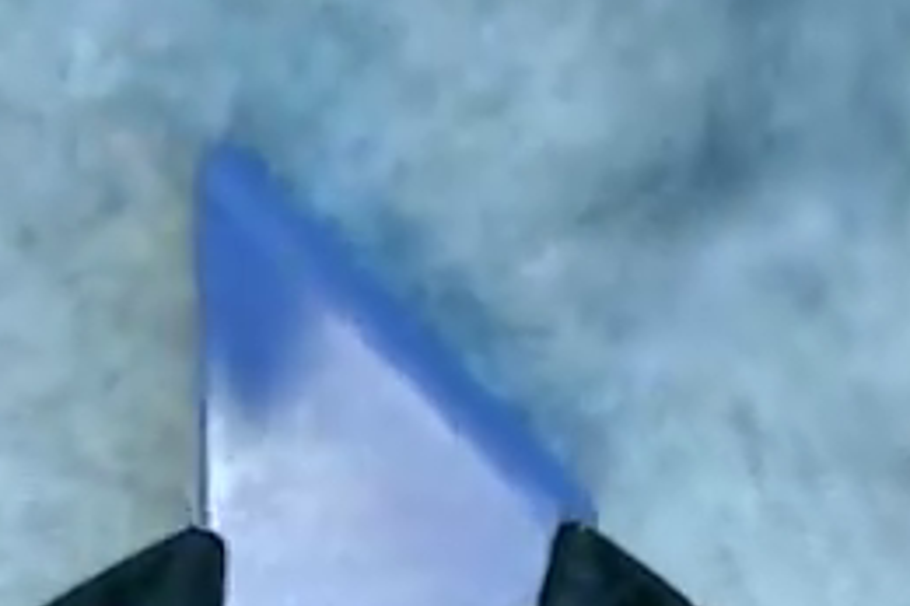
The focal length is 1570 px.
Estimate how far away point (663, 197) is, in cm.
12.9
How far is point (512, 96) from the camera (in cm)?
12.7
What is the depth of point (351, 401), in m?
0.131
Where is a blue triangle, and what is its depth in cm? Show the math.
Pixel: (386, 506)
Endpoints: (202, 475), (548, 454)
Apparent size = sqrt((548 - 202)**2 + (475 - 454)**2) = 347 px
Real size ~ 3.0 cm
Distance = focal length * real size / apparent size = 1570 * 3.0 / 347 = 13.6 cm
